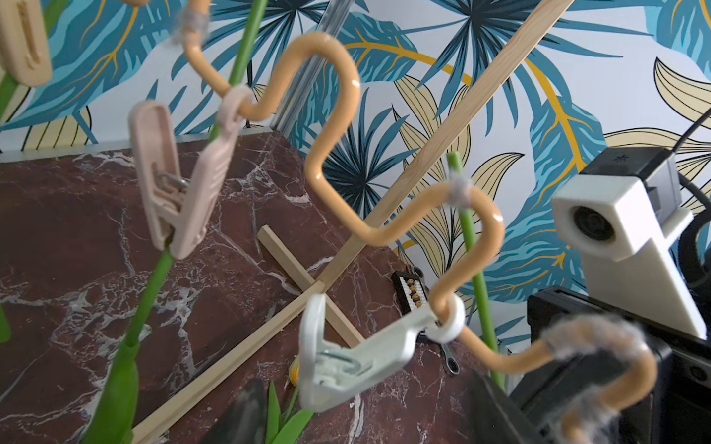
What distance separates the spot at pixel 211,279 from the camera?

roughly 48.4 cm

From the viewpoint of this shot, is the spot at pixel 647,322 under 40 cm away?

yes

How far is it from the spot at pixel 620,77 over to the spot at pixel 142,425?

roughly 78.3 cm

